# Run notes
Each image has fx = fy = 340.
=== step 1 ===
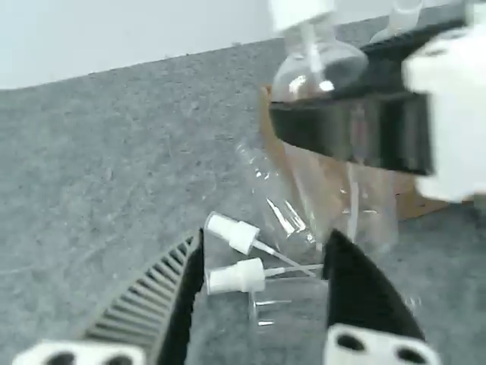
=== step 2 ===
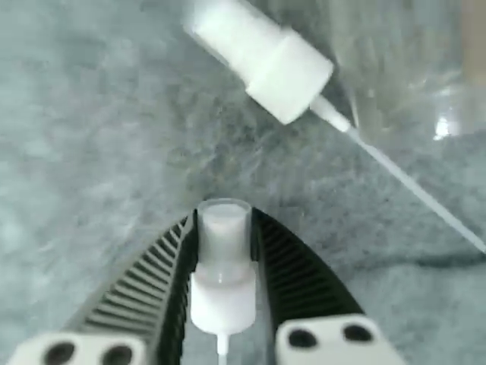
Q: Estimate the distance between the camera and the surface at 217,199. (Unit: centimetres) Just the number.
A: 12.4
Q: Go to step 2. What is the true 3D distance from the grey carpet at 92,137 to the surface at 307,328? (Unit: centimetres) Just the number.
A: 9.0
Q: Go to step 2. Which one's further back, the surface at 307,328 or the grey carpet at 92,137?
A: grey carpet at 92,137
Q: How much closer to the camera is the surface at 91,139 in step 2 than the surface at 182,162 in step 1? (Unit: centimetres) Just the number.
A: 18.0
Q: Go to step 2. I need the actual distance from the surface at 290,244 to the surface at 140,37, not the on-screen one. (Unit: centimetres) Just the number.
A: 7.9
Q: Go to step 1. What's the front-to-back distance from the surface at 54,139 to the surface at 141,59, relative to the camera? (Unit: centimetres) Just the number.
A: 9.2
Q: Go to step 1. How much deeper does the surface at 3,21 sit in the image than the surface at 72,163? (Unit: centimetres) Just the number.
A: 4.9
